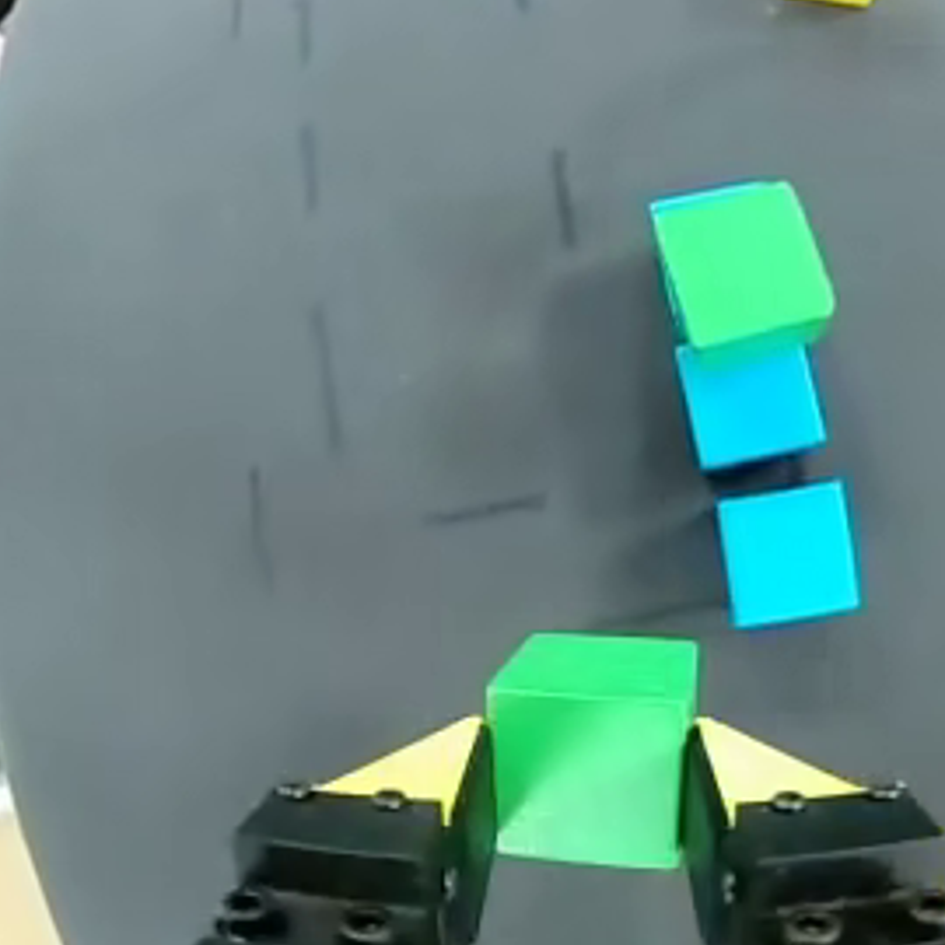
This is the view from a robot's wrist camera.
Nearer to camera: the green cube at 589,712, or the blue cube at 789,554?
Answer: the green cube
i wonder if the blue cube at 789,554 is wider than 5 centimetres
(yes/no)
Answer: no
